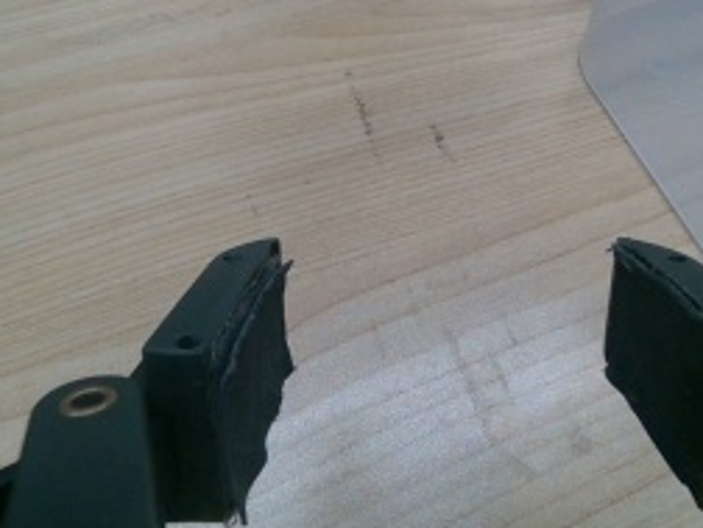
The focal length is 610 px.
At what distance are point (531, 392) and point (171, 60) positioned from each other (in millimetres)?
169

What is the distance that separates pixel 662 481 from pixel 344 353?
0.286ft

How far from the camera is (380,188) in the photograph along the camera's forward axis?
0.628ft

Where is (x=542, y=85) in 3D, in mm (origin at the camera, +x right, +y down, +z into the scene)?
(66, -62, 203)

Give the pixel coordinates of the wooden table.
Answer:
[140,82]

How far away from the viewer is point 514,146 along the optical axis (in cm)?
19.4

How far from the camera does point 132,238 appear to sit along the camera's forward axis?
191 millimetres

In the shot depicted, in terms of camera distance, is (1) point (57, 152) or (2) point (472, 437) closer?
(2) point (472, 437)

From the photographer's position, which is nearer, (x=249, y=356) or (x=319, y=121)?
(x=249, y=356)

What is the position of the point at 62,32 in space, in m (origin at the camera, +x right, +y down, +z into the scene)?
(-0.109, -0.088, 0.233)

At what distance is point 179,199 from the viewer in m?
0.196

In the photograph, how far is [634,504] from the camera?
14.5 centimetres

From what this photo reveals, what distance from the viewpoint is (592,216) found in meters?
0.180

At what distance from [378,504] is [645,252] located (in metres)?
0.095

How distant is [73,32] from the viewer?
23.2cm

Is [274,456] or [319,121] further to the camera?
[319,121]

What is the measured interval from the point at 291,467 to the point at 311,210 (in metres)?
0.076

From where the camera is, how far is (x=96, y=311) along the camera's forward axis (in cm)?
18.2
